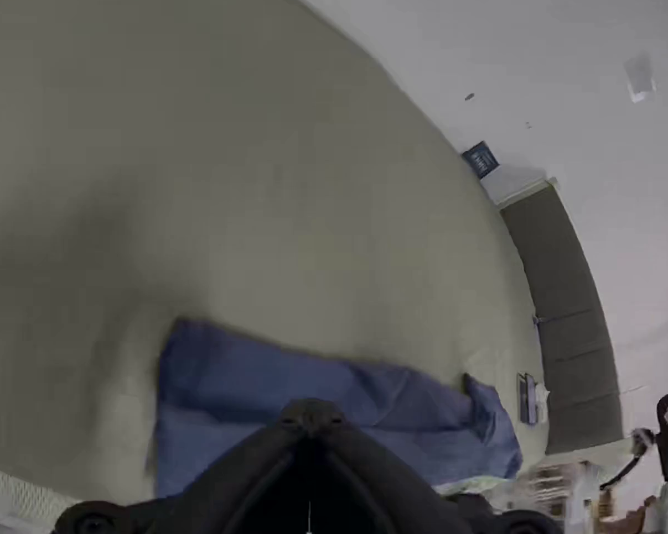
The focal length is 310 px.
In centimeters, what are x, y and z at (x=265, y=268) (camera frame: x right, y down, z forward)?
(-6.1, 0.1, 27.7)

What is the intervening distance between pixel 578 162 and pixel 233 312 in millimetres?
1690

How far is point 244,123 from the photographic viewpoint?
1.071 feet

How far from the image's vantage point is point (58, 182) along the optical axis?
162 mm

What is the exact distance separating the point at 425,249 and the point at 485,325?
10.55 inches

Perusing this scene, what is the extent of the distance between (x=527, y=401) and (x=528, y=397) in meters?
0.025

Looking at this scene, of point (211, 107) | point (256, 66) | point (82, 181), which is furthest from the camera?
point (256, 66)

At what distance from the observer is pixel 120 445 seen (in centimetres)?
14.0

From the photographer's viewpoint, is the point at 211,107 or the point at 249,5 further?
the point at 249,5

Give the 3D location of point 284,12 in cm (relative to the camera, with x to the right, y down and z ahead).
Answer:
(-10.6, -58.9, 56.6)

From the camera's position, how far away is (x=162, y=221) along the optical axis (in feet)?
0.714

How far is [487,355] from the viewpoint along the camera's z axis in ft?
2.041

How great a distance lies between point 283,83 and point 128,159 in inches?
11.72

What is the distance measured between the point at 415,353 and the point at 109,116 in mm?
445

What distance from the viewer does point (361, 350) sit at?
333mm

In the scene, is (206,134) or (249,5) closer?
(206,134)

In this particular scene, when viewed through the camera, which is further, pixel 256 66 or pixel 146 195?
pixel 256 66

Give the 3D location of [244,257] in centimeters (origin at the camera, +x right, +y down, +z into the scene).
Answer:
(-7.7, -0.8, 26.4)

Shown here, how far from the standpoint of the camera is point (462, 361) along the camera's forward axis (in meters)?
0.520

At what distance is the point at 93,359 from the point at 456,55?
4.088ft

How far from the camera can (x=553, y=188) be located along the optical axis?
122.7cm

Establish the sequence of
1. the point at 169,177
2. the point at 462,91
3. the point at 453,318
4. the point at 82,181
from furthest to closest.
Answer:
the point at 462,91, the point at 453,318, the point at 169,177, the point at 82,181

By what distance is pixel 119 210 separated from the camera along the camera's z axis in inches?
7.63
